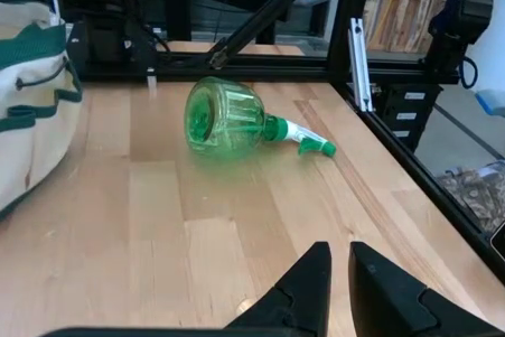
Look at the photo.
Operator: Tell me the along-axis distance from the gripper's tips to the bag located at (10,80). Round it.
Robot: Close to 0.17 m.
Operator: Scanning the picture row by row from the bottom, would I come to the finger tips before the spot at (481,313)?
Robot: No.
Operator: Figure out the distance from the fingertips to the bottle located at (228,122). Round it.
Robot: Close to 0.29 m.
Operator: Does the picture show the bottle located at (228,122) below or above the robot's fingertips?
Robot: The bottle located at (228,122) appears above the robot's fingertips in the picture.
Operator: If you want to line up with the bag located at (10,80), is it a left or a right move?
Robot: I'm going with left.
